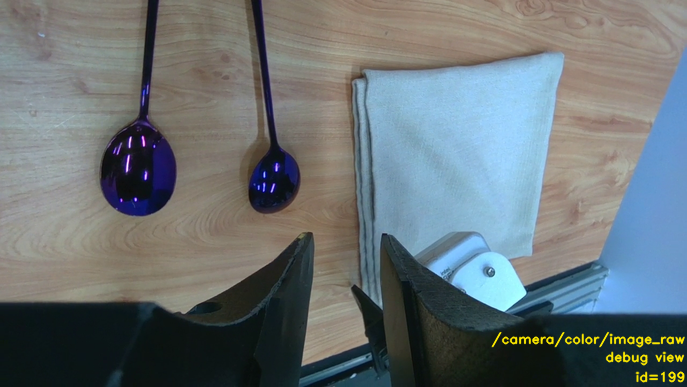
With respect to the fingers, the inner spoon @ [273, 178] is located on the left.
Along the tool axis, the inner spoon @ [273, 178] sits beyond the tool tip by 83 mm.
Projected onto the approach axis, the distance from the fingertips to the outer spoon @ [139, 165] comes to 55 mm.
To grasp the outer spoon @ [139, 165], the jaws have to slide left.
